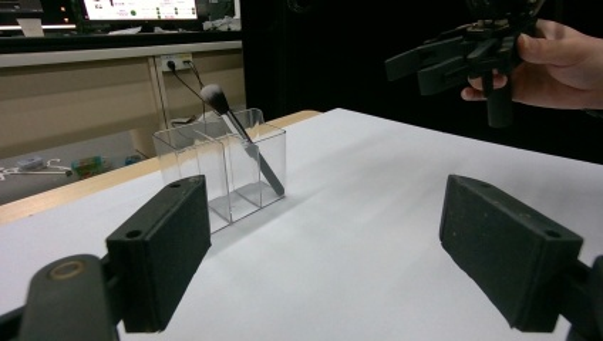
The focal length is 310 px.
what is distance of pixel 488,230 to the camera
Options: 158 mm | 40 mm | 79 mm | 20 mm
79 mm

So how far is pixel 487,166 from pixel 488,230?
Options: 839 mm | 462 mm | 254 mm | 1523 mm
462 mm

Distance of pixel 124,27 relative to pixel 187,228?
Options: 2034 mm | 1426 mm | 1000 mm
2034 mm

